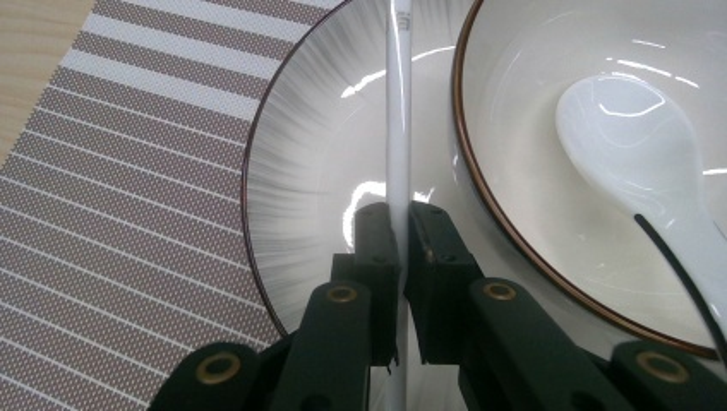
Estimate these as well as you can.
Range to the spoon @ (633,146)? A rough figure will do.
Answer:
The camera is 12 cm from the spoon @ (633,146).
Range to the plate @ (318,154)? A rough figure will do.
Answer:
The camera is 15 cm from the plate @ (318,154).
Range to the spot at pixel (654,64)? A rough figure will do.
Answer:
The camera is 13 cm from the spot at pixel (654,64).
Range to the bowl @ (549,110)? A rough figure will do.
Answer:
The camera is 14 cm from the bowl @ (549,110).
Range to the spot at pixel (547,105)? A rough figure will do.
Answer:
The camera is 14 cm from the spot at pixel (547,105).
